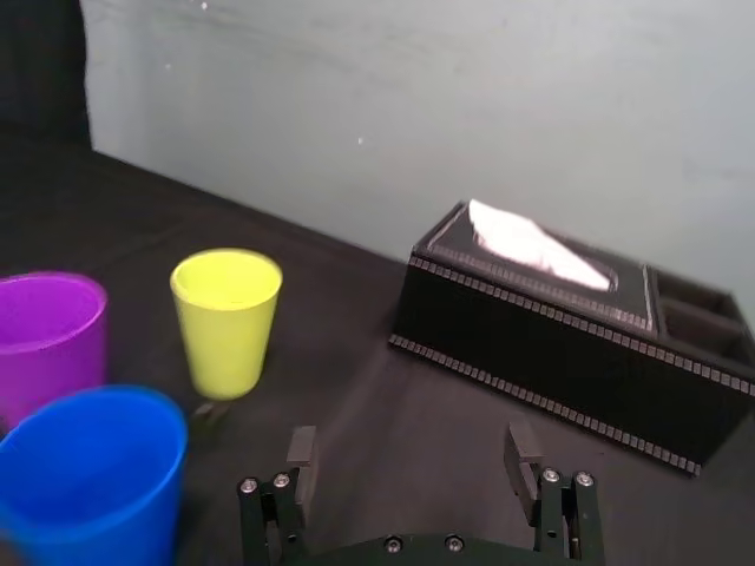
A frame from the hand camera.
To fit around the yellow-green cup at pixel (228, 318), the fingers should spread 5.7 centimeters.
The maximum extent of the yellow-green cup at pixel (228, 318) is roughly 9.6 centimeters.
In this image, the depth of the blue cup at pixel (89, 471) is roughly 20.5 centimeters.
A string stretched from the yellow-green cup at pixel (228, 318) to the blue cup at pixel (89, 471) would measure 9.7 centimeters.
